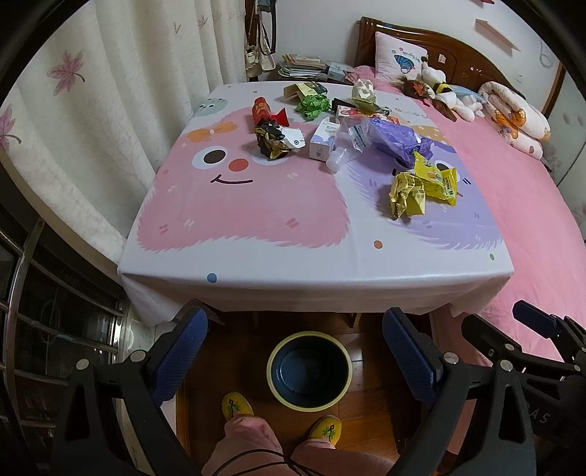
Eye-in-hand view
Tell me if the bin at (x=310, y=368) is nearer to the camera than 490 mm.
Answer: No
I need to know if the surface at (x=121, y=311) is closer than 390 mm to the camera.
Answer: No
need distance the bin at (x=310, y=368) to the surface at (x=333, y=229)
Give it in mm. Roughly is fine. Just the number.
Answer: 666
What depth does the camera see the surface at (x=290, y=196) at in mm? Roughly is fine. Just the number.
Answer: 319
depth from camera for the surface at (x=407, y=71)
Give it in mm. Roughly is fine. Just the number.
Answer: 916
